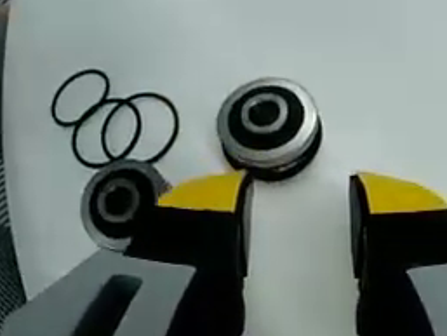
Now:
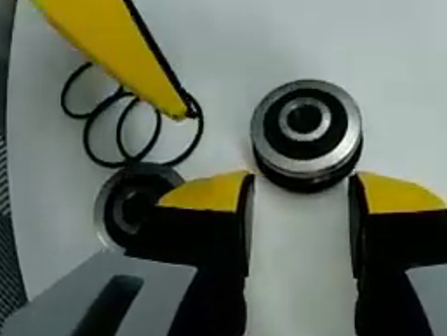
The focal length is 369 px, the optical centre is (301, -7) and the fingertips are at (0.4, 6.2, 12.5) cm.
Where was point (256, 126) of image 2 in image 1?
[222, 121]
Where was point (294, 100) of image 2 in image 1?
[255, 96]
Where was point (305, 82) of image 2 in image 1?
[267, 80]
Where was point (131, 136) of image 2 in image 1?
[114, 138]
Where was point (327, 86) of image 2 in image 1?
[287, 82]
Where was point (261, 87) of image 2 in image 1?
[228, 86]
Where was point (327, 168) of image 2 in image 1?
[286, 156]
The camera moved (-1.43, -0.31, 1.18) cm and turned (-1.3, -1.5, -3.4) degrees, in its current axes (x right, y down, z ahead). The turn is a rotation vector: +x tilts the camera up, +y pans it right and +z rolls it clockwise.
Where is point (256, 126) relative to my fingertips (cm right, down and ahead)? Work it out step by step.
In image 1: (222, 121)
Lens distortion: too large to triangulate
Depth by eye ~ 13.1 cm
Right of the camera ~ -1.7 cm
Down from the camera ~ 5.0 cm
From the fingertips = (right, down, depth) - fingertips = (-1.7, 5.0, 13.1) - (0.4, 6.2, 12.5) = (-2.1, -1.2, 0.6) cm
Between the fingers? maybe
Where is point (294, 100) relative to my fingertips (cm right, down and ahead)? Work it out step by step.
In image 1: (255, 96)
Lens distortion: small
With the camera's turn undone = (255, 96) rotated by (1.3, 1.5, 3.4) degrees = (259, 84)
Parallax in x = 259 - 294 = -35 px
Pixels from centre = 259 - 301 = -42 px
Depth = (focal length * move right - pixels from centre * move ahead) / parallax = (369 * (-1.43) - (-42) * 1.18) / (-35) = (-527.67 - (-49.56)) / (-35) = -478.11 / (-35) = 13.7 cm
Right of the camera = (x - centre x) * depth / focal length = (294 - 301) * 13.7 / 369 = -0.3 cm
Down from the camera = (y - centre y) * depth / focal length = (100 - (-7)) * 13.7 / 369 = 4.0 cm
From the fingertips = (right, down, depth) - fingertips = (-0.3, 4.0, 13.7) - (0.4, 6.2, 12.5) = (-0.7, -2.2, 1.2) cm
Between the fingers? no
